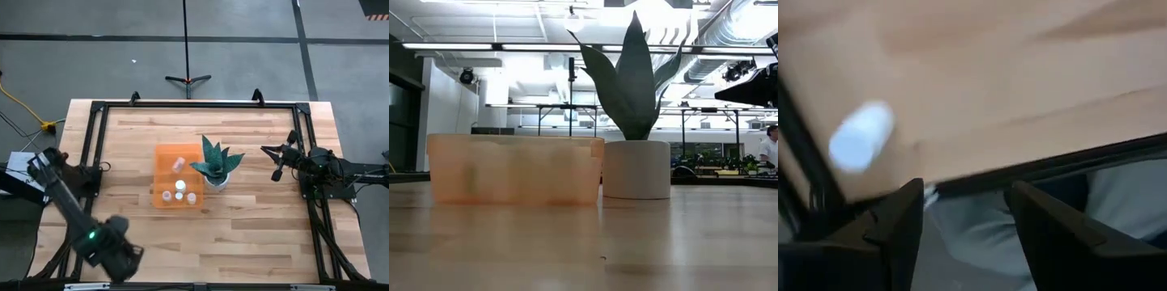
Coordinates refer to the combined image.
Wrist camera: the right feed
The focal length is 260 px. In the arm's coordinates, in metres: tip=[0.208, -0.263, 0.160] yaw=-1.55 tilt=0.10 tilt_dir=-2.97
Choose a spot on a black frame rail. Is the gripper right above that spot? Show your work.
Black frame rail: pixel (794, 131)
Going straight down, the gripper lands at: (954, 91)
Offset right in the picture: about -0.172 m
Offset up in the picture: about -0.037 m
Picture right, in the arm's axes = (cos(yaw), sin(yaw)) = (cos(-1.55), sin(-1.55)) = (0.021, -1.000)
Picture up, in the arm's axes = (-sin(yaw), cos(yaw)) = (1.000, 0.021)
Move = offset right * picture right + offset up * picture up = -0.172 * (0.021, -1.000) + (-0.037) * (1.000, 0.021) = (-0.041, 0.171) m
Target = tip + move = (0.208, -0.263) + (-0.041, 0.171) = (0.167, -0.092) m
Length of the move = sqrt((-0.041)^2 + 0.171^2) = 0.176 m
Lined up (within 0.02 m)? 0.176 >= 0.02, so no
